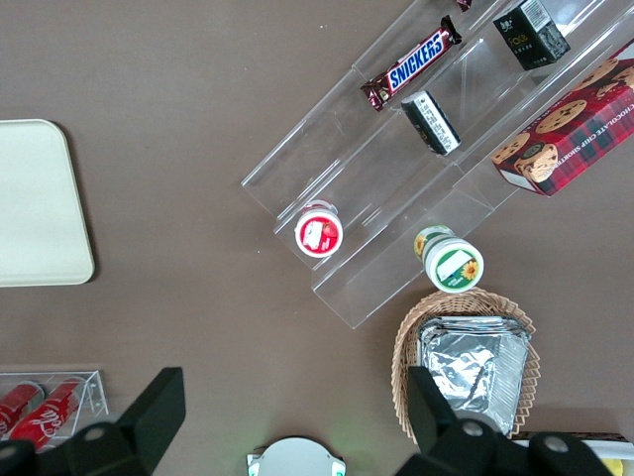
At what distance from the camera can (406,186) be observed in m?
0.591

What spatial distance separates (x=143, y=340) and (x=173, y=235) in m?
0.199

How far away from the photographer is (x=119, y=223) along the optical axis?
1.991 ft

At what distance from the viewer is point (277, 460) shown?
69.3 centimetres

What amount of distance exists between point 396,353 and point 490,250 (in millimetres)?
218

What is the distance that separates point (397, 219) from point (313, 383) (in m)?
0.328

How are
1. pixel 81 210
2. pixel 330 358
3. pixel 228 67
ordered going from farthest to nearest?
1. pixel 330 358
2. pixel 81 210
3. pixel 228 67

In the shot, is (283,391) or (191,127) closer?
(191,127)

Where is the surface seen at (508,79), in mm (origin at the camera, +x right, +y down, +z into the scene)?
(259, -217, 552)

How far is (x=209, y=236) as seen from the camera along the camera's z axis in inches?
24.10

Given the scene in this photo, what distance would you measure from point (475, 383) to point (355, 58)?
51.6 cm

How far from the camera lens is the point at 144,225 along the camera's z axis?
0.608 metres

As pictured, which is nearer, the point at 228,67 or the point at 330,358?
the point at 228,67

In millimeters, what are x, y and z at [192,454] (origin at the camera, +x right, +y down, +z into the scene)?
(-241, 406, 731)

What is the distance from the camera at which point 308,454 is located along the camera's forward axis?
0.705 m

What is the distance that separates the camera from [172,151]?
576mm

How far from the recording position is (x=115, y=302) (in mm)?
645

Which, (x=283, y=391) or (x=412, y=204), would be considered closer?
(x=412, y=204)

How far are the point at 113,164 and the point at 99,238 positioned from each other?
121 millimetres

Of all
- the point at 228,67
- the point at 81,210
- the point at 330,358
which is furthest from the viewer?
the point at 330,358

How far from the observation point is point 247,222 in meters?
0.606

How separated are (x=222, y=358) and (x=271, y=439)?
18.8 centimetres

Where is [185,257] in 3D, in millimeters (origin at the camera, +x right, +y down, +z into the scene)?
(-217, 35, 621)
